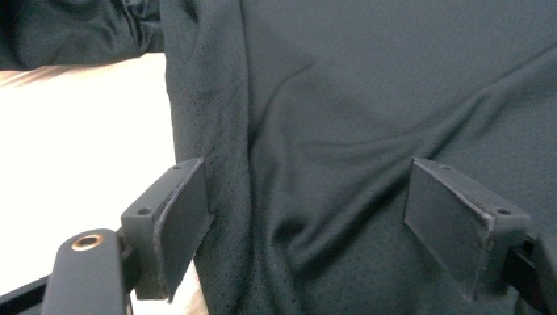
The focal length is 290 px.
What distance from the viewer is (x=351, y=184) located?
125 mm

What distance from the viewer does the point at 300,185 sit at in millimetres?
124

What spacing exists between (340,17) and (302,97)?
64 millimetres

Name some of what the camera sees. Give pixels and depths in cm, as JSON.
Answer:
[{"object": "shirt", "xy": [360, 99], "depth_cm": 15.5}]

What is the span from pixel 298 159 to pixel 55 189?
0.103m

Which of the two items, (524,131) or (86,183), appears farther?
(524,131)

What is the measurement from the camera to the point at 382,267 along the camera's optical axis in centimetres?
10.5

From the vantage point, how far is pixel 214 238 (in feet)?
0.326

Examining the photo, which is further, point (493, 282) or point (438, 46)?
point (438, 46)

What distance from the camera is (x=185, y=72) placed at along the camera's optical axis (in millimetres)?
136

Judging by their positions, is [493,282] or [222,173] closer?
[493,282]

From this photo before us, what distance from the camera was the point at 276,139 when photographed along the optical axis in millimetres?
139

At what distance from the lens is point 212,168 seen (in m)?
0.115

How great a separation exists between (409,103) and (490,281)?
11.1 centimetres

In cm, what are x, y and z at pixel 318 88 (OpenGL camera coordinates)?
(2.2, 3.8, -15.6)

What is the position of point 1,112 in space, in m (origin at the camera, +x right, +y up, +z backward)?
(-0.122, 0.020, -0.125)

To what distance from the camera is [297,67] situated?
161 mm

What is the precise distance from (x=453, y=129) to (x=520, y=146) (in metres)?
0.039
